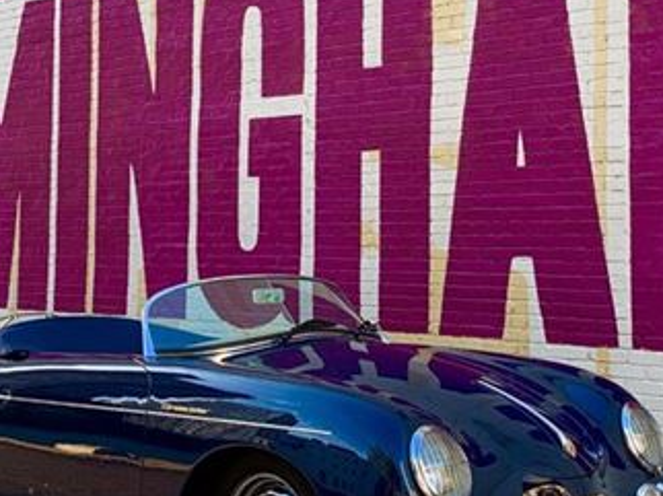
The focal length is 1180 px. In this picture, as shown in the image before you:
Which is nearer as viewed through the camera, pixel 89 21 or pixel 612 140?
pixel 612 140

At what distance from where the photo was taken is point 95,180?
9.43 metres

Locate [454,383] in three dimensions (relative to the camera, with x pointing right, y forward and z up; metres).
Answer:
(0.44, 4.28, -0.49)

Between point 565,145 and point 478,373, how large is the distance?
2.48 m

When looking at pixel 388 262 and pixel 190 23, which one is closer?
pixel 388 262

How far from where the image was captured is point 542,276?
6.69 meters

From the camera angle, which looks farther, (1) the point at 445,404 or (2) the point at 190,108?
(2) the point at 190,108

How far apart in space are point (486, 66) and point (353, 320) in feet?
7.66

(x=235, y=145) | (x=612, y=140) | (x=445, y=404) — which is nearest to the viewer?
(x=445, y=404)

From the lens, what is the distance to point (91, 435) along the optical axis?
185 inches

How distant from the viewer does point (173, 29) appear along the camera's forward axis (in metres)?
8.93

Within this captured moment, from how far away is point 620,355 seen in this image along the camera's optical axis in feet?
20.9

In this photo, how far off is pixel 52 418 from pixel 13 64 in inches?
236

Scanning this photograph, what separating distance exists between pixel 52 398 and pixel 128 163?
4443mm

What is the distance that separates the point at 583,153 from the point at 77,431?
10.6 ft

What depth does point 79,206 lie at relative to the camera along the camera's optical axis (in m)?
9.54

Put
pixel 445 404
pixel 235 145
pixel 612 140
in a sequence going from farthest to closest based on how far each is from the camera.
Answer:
pixel 235 145 → pixel 612 140 → pixel 445 404

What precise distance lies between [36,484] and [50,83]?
555 centimetres

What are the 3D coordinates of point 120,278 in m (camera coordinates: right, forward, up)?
(-1.63, 9.15, -0.24)

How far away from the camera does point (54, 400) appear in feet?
16.1

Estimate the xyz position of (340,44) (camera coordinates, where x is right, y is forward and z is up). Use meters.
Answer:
(0.06, 7.73, 1.34)

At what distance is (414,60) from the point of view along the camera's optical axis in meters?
7.31

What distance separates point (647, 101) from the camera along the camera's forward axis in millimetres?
6301
